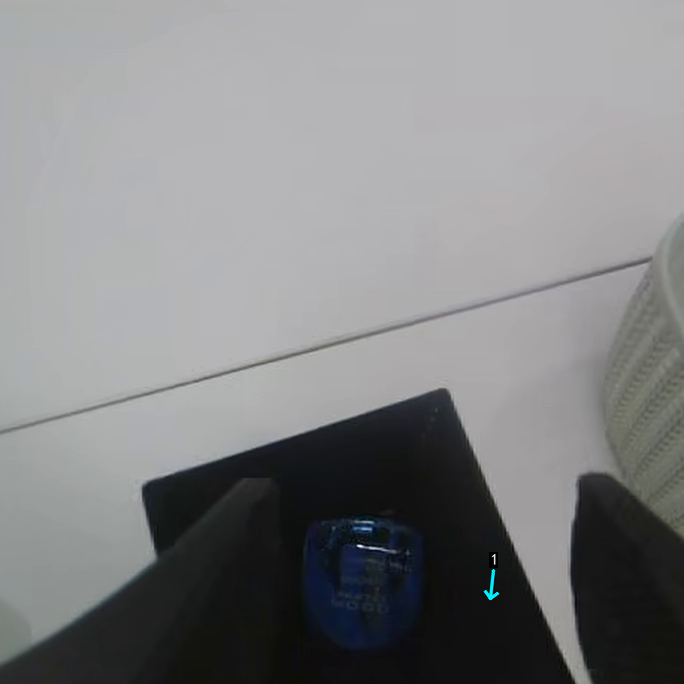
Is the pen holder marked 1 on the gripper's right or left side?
Right
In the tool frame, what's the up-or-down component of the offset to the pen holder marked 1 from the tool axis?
Down 1.5 inches
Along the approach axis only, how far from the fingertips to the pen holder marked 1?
1.1 inches
